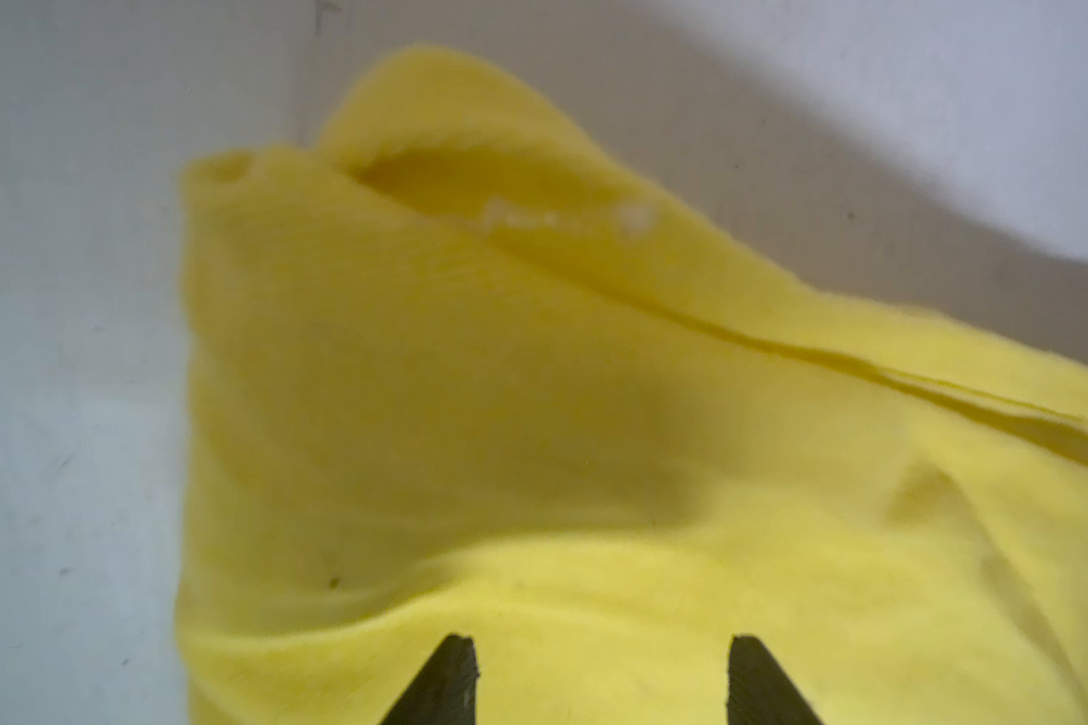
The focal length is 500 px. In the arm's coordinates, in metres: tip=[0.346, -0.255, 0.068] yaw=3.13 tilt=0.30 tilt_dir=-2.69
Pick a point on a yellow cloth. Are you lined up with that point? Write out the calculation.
Yellow cloth: at (985, 488)
Where the gripper would land: (549, 512)
Gap right in the image ≈ 0.113 m
Gap up in the image ≈ 0.008 m
Image right, in the arm's axes = (cos(yaw), sin(yaw)) = (cos(3.13), sin(3.13)) = (-1.000, 0.012)
Image up, in the arm's axes = (-sin(yaw), cos(yaw)) = (-0.012, -1.000)
Move = gap right × image right + gap up × image up = 0.113 × (-1.000, 0.012) + 0.008 × (-0.012, -1.000) = (-0.113, -0.007) m
Goal = tip + move = (0.346, -0.255) + (-0.113, -0.007) = (0.233, -0.262) m
Length of the move = √((-0.113)² + (-0.007)²) = 0.113 m
Lined up (within 0.02 m)? 0.113 ≥ 0.02, so no
